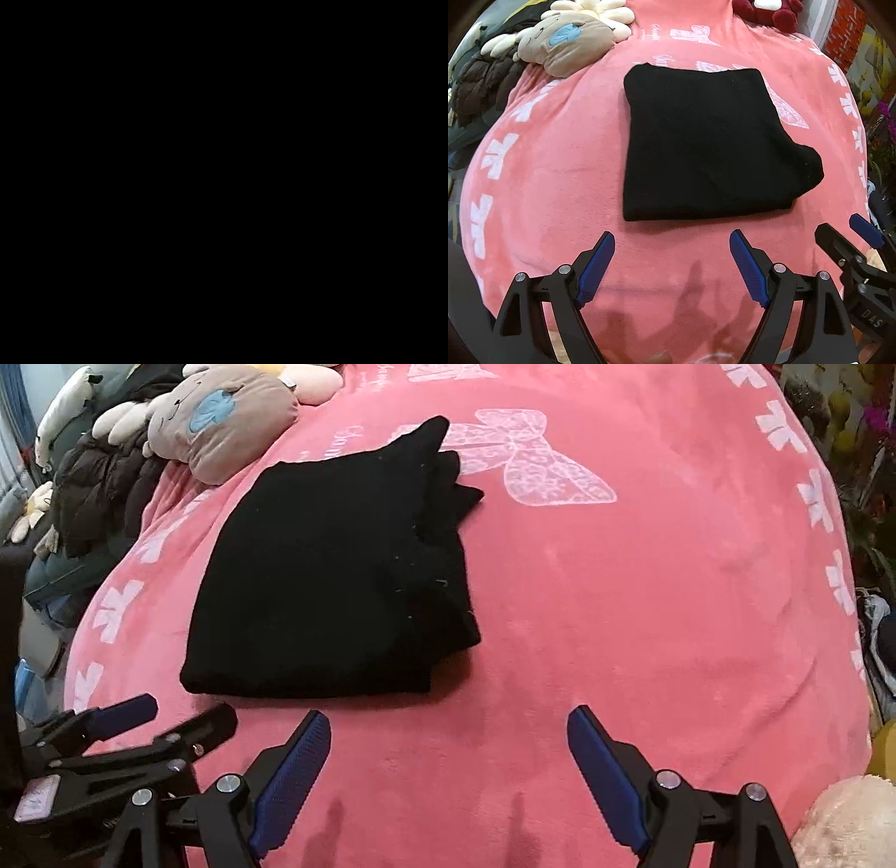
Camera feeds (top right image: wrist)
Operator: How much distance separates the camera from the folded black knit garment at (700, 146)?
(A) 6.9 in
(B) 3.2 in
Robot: (A) 6.9 in
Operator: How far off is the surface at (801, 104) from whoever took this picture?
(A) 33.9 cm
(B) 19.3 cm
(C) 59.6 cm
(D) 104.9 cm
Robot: (A) 33.9 cm
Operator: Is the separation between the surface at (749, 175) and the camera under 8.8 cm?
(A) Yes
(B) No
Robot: (B) No
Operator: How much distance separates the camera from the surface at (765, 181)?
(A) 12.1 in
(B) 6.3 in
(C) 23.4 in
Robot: (B) 6.3 in
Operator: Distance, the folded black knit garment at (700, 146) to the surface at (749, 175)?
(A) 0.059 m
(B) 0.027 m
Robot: (A) 0.059 m
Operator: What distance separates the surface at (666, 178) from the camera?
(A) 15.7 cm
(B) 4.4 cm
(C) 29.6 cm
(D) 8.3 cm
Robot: (A) 15.7 cm
